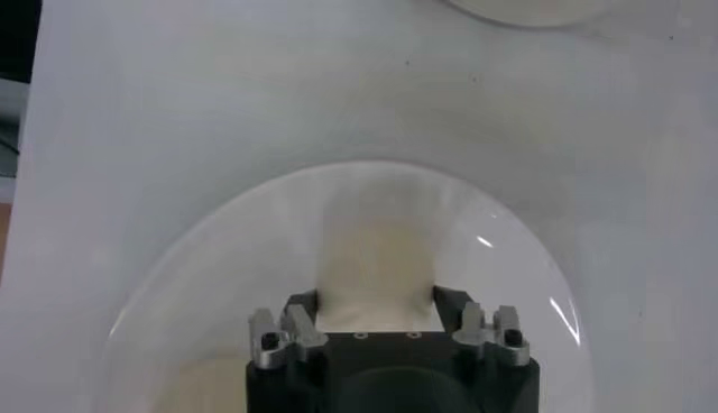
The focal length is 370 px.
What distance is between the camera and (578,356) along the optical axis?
0.848 feet

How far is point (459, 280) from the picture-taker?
253mm

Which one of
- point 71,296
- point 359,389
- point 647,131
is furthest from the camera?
point 647,131

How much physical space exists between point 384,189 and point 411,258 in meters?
0.048

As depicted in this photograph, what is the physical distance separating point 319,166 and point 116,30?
0.141 m

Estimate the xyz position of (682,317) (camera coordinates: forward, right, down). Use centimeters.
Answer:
(30.6, 26.5, 8.8)

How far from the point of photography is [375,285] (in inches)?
9.99

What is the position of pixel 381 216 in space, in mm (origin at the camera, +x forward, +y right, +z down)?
(239, 12, 3)

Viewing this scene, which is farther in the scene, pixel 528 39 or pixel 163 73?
pixel 528 39

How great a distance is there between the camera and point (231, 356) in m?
0.224

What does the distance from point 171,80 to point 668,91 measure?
37.0 cm

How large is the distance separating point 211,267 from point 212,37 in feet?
0.456

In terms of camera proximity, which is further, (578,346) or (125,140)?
(578,346)

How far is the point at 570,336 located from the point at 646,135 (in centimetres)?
17.3

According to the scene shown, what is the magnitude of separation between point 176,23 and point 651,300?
0.399m

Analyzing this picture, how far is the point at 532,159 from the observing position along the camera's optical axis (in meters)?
0.274

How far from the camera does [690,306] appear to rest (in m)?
0.307

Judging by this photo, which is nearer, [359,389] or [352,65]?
[359,389]

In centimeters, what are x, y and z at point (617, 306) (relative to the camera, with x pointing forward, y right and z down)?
(29.1, 20.1, 7.6)

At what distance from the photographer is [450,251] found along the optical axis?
0.822 feet

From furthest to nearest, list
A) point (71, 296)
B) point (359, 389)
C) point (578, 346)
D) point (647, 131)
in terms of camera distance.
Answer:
point (647, 131)
point (578, 346)
point (71, 296)
point (359, 389)

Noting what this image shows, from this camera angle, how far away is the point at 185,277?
0.212m

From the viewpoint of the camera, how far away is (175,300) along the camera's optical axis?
0.694ft
